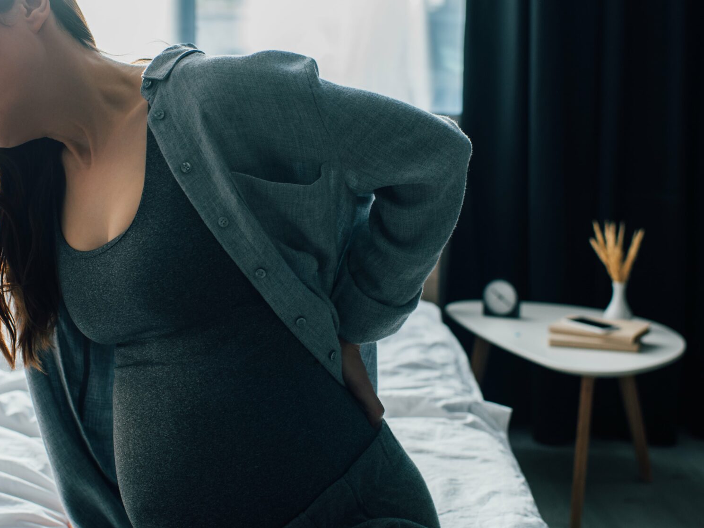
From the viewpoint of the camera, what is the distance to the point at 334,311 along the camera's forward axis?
2.82 feet

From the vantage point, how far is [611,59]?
243 centimetres

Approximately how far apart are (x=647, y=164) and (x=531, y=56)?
1.54 ft

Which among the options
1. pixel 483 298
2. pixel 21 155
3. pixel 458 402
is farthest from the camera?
pixel 483 298

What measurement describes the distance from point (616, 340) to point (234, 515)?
1.51 meters

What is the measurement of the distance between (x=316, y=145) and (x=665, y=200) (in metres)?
1.95

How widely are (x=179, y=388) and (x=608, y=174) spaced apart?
195 cm

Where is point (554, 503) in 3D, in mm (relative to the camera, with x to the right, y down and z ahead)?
(501, 599, 2184)

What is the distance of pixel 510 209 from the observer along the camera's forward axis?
2.51 m

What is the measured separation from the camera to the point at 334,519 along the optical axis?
79 centimetres

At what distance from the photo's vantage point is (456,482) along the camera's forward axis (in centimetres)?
131

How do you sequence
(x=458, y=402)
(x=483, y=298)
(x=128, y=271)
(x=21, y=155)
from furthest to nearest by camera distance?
(x=483, y=298), (x=458, y=402), (x=21, y=155), (x=128, y=271)

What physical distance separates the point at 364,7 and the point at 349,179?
183 centimetres

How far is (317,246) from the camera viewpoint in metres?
0.84

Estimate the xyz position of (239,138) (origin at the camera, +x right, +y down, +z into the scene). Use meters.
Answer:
(-0.11, -0.12, 0.79)

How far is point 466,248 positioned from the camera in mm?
2593

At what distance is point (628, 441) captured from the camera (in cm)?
262

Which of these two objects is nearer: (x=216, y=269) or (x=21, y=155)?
(x=216, y=269)

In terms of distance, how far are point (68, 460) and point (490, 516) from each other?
584mm

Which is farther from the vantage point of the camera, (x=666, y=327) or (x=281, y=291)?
(x=666, y=327)

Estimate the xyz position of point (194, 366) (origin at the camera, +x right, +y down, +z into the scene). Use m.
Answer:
(-0.15, 0.10, 0.78)

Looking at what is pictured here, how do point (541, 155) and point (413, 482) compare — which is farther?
point (541, 155)

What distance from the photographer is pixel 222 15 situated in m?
2.62
